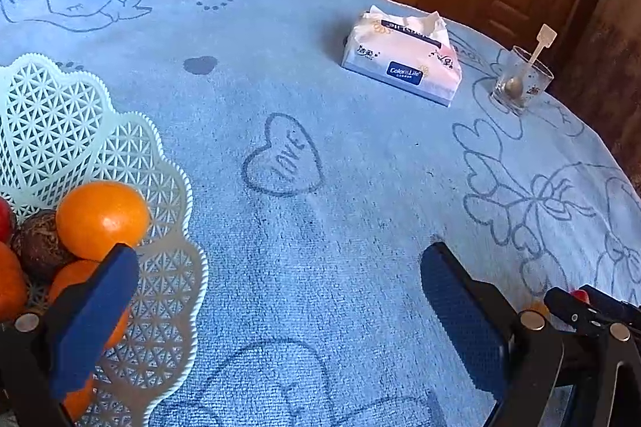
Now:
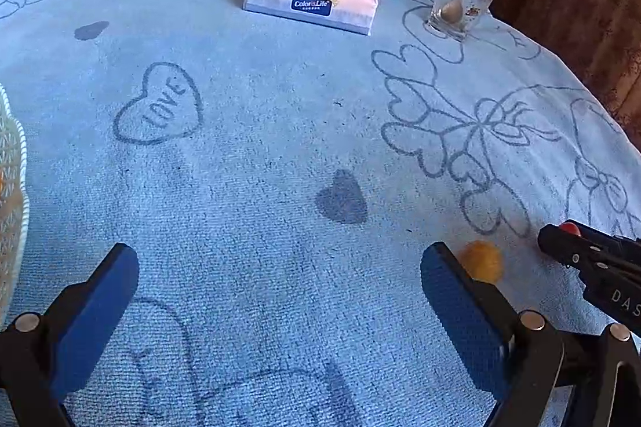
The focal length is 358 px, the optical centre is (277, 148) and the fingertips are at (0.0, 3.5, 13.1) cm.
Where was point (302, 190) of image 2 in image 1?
[408, 250]
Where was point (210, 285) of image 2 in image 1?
[344, 329]
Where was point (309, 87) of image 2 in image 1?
[406, 155]
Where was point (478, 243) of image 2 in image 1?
[532, 303]
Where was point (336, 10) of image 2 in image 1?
[425, 81]
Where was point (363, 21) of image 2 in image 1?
[447, 93]
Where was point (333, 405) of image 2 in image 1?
[432, 424]
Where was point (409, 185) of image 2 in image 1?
[484, 251]
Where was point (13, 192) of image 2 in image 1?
[167, 235]
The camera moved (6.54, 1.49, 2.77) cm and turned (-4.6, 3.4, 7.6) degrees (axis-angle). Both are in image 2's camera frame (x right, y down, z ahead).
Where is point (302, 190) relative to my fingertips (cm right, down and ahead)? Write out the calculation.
In image 1: (408, 250)
Lens distortion: too large to triangulate
Depth ≈ 19.5 cm
Right of the camera = (x - centre x) * depth / focal length = (302 - 277) * 19.5 / 358 = 1.4 cm
Down from the camera = (y - centre y) * depth / focal length = (190 - 148) * 19.5 / 358 = 2.3 cm
Offset = (right, down, depth) - fingertips = (1.4, 2.3, 19.5) - (0.0, 3.5, 13.1) = (1.4, -1.2, 6.4) cm
Between the fingers? no
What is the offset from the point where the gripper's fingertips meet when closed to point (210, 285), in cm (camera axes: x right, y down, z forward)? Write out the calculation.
In image 1: (344, 329)
Lens distortion: too large to triangulate
Depth ≈ 14.8 cm
Right of the camera ≈ -2.9 cm
Down from the camera ≈ 6.1 cm
Offset = (right, down, depth) - fingertips = (-2.9, 6.1, 14.8) - (0.0, 3.5, 13.1) = (-2.9, 2.6, 1.7) cm
Between the fingers? no
